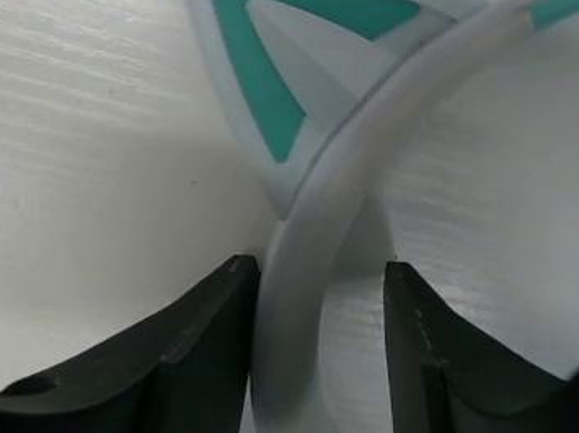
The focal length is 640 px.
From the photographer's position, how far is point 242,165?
14.2cm

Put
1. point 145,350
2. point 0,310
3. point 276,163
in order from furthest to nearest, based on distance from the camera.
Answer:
1. point 0,310
2. point 276,163
3. point 145,350

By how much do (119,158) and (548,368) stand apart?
0.393 feet

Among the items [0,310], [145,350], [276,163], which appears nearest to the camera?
[145,350]

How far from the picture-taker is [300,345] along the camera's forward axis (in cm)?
14.7

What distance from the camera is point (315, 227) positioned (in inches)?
5.23

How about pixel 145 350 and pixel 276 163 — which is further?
pixel 276 163

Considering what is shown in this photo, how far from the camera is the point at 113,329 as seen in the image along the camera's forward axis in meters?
0.153

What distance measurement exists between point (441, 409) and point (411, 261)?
0.275 feet

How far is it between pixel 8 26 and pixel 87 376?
0.081m

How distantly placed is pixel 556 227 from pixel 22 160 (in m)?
0.123

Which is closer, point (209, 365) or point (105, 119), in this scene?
point (209, 365)

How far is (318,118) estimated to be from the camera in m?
0.118

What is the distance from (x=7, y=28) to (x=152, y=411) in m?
0.090

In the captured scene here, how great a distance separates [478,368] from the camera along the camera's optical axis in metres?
0.082

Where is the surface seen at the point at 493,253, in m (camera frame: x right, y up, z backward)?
(0.050, -0.009, -0.153)

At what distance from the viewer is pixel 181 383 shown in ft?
0.295

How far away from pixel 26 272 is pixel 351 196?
0.245 ft

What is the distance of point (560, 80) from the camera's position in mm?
140

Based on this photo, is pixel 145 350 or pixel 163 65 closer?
pixel 145 350

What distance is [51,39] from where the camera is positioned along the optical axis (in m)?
0.131

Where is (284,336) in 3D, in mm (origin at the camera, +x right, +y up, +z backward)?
(-1, -27, -147)

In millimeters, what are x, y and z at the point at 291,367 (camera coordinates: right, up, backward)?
(1, -35, -149)
